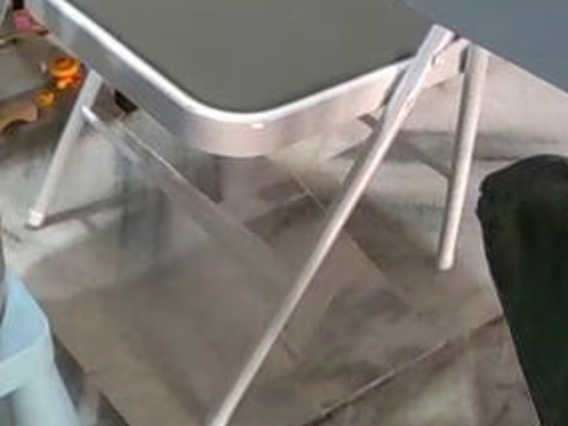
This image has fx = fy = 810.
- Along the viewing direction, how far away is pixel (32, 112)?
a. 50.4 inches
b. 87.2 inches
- a
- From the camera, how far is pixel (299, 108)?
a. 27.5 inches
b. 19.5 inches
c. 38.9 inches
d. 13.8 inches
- a
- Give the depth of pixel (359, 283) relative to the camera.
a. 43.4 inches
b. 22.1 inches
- a
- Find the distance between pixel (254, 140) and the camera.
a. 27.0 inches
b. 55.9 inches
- a
